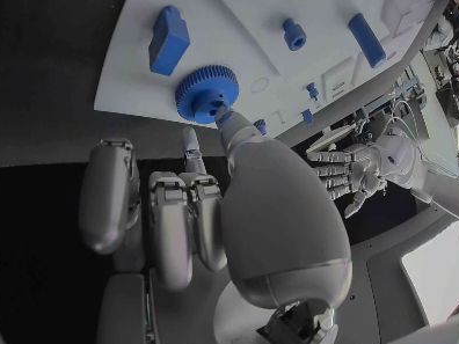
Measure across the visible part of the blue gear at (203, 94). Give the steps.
True size ≈ 5.7 cm
Opposite edges: (180, 115), (232, 70)
Apparent size = √((232 − 180)² + (115 − 70)²) = 69 px
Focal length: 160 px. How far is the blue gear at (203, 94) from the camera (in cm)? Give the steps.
Distance = focal length × true size ÷ apparent size = 160 × 5.7 ÷ 69 = 13.2 cm
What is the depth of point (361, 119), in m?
1.120
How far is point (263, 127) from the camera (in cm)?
25.6
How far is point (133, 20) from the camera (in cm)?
6.2
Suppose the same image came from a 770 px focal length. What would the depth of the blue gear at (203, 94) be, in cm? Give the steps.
Distance = focal length × true size ÷ apparent size = 770 × 5.7 ÷ 69 = 63.6 cm
